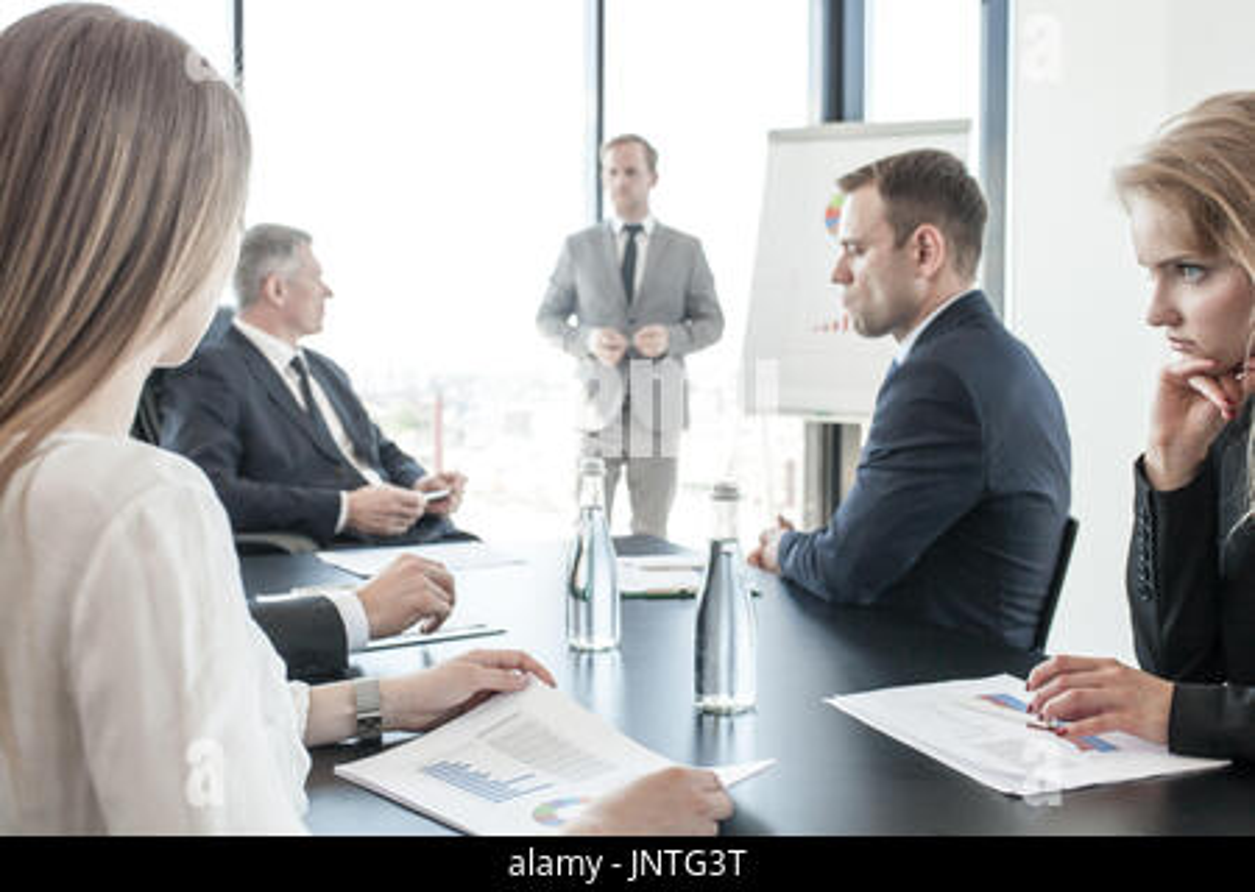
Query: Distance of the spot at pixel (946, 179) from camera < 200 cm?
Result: No
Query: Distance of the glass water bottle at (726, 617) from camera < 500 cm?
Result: Yes
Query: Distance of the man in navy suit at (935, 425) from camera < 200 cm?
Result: No
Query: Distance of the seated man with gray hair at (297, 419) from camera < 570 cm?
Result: Yes
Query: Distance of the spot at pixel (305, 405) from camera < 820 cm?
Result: Yes
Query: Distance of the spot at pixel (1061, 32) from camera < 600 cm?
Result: Yes
